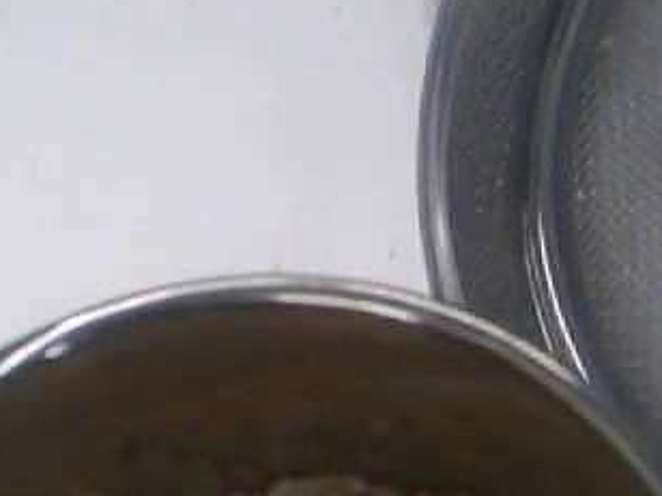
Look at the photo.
Input: Camera distance of the spot at pixel (x=413, y=207)? Answer in a sentence.
Output: Its depth is about 28.8 cm.
Input: How far does the camera sit from the spot at pixel (x=581, y=346)? Tell me briefly.
Output: Estimated at 24.2 cm.
Input: Tell me the distance from the camera to the spot at pixel (x=536, y=312). Answer in a sentence.
Output: It's about 24.1 cm away.
